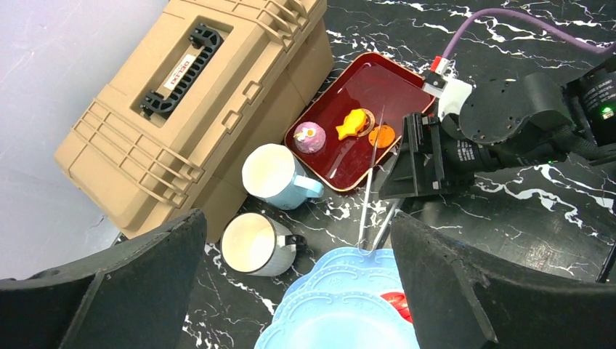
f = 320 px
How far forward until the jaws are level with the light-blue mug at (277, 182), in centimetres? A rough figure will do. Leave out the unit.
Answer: 20
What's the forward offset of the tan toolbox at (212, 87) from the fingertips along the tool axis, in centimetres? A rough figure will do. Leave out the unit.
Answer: 26
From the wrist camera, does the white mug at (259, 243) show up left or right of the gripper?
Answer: left
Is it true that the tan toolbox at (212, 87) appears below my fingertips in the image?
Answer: no
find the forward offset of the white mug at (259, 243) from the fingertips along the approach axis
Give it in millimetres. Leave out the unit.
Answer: 128
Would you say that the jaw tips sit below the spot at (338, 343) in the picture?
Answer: no
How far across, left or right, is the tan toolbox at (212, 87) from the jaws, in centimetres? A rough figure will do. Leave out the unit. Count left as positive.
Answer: 11
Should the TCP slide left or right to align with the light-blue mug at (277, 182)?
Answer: left
